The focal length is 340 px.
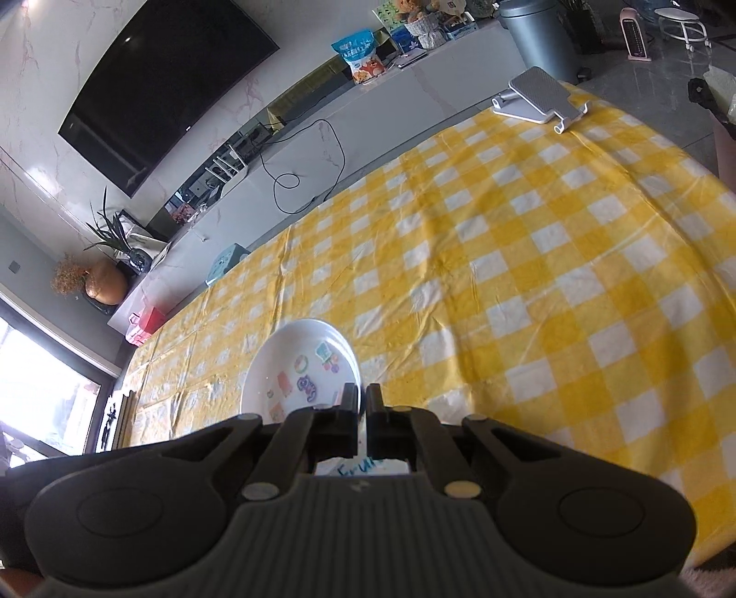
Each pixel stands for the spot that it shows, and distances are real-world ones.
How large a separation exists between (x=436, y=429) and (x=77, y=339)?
300.9cm

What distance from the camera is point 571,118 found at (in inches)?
12.36

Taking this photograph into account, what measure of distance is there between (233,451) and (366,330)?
0.899ft

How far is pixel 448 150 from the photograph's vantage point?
1.447 ft

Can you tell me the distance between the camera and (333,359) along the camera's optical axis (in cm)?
18.0

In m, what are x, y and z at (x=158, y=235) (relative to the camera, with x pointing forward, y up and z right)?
(1.981, 0.499, -1.358)

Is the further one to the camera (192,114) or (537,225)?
(192,114)

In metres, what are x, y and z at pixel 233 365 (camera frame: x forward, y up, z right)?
(0.454, -0.078, -0.179)

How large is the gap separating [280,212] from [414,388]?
61.67 inches

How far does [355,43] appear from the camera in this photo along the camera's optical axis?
124.4 cm

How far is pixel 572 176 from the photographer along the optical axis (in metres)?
0.286

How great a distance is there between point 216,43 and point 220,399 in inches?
61.97

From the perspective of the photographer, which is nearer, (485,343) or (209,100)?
(485,343)

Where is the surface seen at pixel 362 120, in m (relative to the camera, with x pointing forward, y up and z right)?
(1.359, 0.832, 0.001)

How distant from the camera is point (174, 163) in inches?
64.29

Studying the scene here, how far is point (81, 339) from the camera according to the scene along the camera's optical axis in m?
2.068

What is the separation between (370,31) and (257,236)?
47.44 inches

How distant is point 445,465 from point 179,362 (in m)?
0.632

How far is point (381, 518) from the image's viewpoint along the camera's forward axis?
0.162ft

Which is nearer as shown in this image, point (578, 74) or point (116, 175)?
point (578, 74)

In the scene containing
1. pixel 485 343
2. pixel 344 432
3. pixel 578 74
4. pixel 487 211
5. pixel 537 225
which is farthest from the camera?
pixel 578 74

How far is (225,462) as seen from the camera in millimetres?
65

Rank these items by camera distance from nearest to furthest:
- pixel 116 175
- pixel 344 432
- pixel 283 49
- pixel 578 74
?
pixel 344 432 → pixel 578 74 → pixel 283 49 → pixel 116 175
